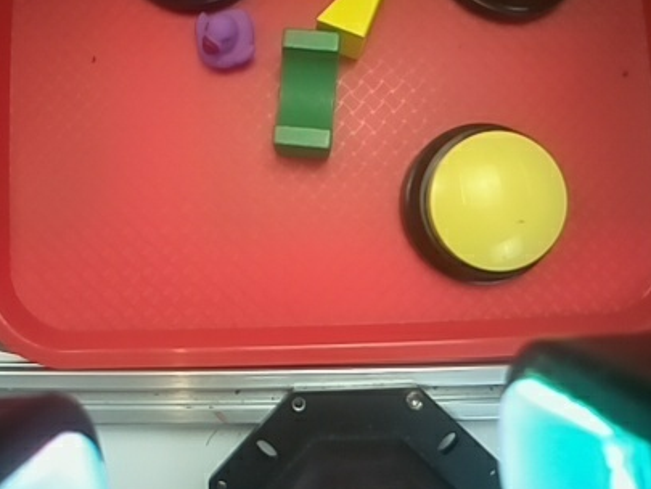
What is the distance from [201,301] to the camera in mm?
298

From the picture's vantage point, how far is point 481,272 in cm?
28.0

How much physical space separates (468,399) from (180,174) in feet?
0.667

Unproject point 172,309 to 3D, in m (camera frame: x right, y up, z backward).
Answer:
(-0.086, -0.037, -0.298)

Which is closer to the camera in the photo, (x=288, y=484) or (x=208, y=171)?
(x=288, y=484)

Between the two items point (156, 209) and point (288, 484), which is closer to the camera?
point (288, 484)

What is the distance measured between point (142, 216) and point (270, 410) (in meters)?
0.131

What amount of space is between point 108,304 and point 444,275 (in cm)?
19.2

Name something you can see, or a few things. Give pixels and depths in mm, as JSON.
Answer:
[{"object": "dark green arch block", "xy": [304, 87], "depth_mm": 281}, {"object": "red tray", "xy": [45, 309], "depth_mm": 297}]

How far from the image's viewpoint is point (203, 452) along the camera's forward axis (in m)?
0.296

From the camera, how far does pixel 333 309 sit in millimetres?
301

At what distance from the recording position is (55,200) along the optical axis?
295 mm

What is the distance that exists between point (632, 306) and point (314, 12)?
9.93 inches

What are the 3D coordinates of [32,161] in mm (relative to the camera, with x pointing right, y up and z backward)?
(-168, 48, -295)

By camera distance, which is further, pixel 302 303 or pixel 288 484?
pixel 302 303

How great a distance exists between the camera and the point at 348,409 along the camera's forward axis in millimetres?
280

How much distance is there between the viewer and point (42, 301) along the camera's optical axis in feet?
0.972

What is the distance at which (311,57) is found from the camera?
10.82 inches
